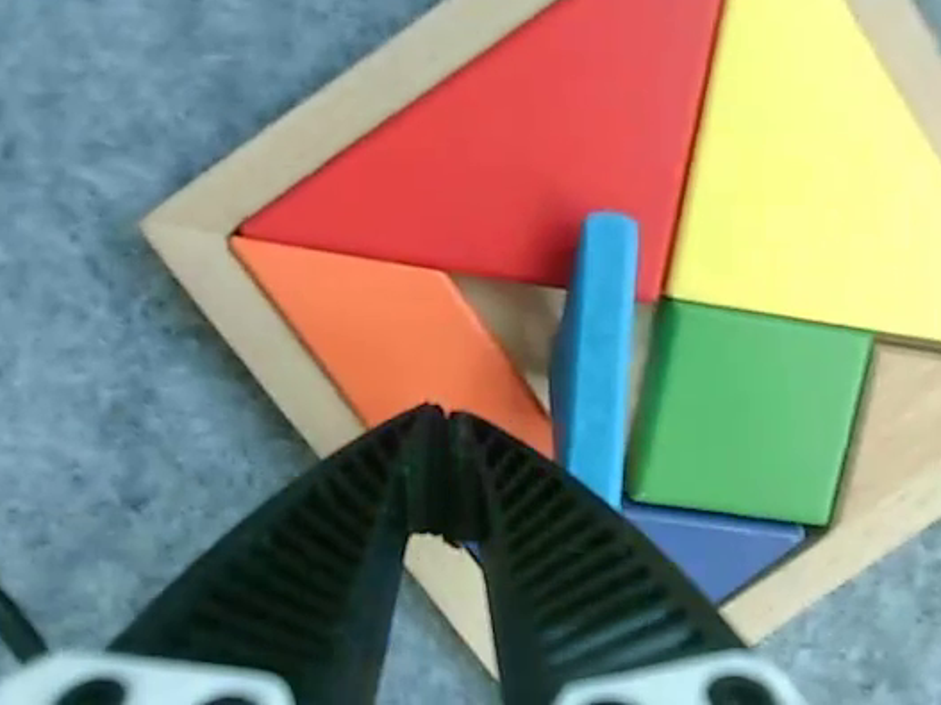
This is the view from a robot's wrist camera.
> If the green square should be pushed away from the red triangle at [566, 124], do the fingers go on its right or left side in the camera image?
left
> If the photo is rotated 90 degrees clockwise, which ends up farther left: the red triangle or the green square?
the green square
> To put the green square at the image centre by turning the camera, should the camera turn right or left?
right
